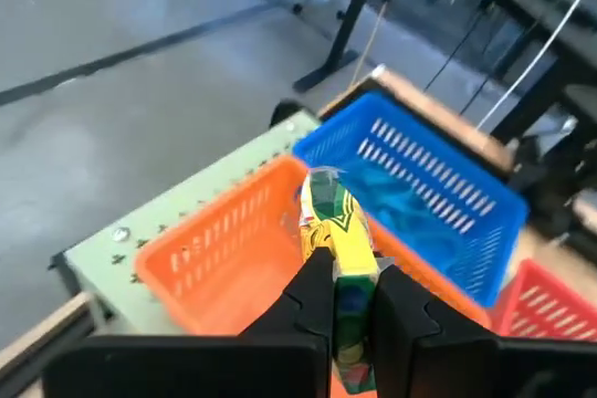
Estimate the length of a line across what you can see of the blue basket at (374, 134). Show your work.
Real size ~ 15.3 cm
Edge pixels: (333, 117), (508, 257)
Size in the image = sqrt((508 - 333)**2 + (257 - 117)**2) = 224 px
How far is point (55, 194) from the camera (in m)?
1.248
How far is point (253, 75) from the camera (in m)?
2.062
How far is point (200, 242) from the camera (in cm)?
18.7
